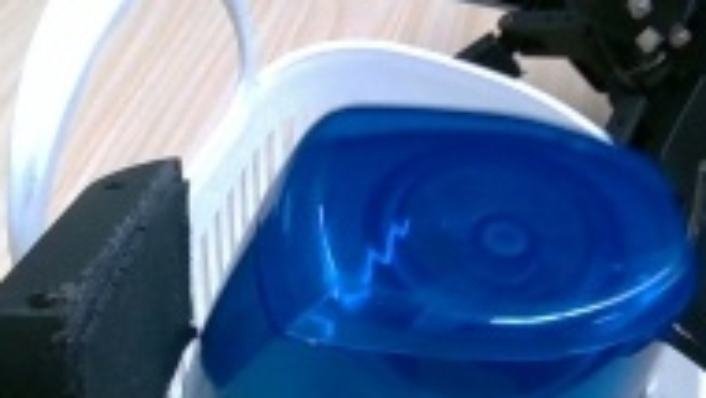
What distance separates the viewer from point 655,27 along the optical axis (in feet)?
0.833

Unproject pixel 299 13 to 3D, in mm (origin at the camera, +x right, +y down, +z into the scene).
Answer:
(-28, -96, 412)

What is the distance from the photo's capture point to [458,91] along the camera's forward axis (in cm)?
21.7

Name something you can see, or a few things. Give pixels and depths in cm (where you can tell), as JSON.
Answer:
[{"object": "blue cap", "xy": [455, 254]}, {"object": "white slotted basket", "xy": [380, 68], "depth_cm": 21.9}]

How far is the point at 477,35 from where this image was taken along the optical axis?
0.413 meters

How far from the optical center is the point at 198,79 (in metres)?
0.365

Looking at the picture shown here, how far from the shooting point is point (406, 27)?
0.410 meters

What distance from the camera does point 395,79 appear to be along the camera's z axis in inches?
8.64

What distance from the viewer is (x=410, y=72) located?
0.218 metres

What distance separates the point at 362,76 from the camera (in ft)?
0.719

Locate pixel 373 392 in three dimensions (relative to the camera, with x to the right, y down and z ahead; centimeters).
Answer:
(0.2, 1.9, 7.9)
